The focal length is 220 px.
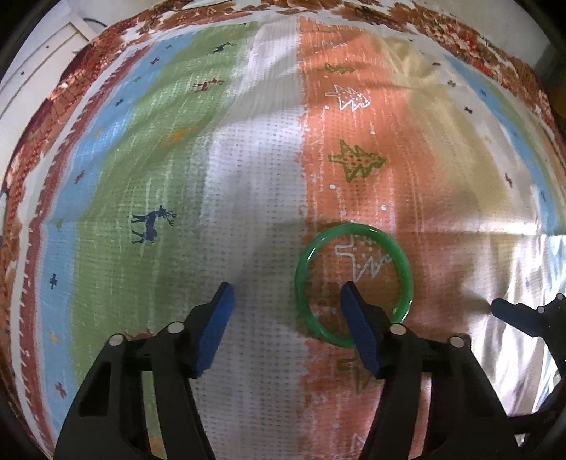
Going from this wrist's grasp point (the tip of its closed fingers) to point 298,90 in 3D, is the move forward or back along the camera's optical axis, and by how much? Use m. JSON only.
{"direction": "forward", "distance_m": 0.036}

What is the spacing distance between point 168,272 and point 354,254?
11.2 cm

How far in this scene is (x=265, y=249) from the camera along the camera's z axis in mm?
123

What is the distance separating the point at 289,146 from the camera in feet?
0.474

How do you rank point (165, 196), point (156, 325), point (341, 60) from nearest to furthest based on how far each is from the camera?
point (156, 325), point (165, 196), point (341, 60)

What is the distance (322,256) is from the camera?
12.3cm

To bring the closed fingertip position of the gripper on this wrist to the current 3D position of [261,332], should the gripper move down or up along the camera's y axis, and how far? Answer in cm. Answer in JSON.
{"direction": "down", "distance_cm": 1.8}

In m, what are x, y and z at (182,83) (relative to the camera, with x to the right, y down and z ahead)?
(-0.117, -0.167, 0.178)

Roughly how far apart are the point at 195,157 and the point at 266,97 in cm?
8.4

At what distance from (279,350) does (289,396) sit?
2.9 cm

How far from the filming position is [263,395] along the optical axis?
0.095m

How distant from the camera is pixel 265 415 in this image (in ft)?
0.294

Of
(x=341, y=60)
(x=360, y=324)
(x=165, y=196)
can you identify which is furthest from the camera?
(x=341, y=60)

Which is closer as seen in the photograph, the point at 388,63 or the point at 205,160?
the point at 205,160

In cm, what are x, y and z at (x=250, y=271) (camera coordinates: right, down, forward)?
(-2.0, 2.1, 11.8)

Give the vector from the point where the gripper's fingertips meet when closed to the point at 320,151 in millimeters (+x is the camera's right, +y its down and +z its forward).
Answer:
(24, -93, 14)

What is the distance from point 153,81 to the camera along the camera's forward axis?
0.612 feet

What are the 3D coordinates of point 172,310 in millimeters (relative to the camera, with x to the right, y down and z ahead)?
(-67, 45, 109)

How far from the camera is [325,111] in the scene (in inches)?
6.16

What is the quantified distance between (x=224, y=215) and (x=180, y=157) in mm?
61

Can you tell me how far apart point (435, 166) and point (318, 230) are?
0.388 feet

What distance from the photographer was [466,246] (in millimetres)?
121

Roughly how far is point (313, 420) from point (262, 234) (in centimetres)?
11.5

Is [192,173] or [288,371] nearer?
[288,371]

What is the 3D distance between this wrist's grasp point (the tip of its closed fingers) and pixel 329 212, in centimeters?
5.4

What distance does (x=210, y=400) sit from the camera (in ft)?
0.300

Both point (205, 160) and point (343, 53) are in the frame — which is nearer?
point (205, 160)
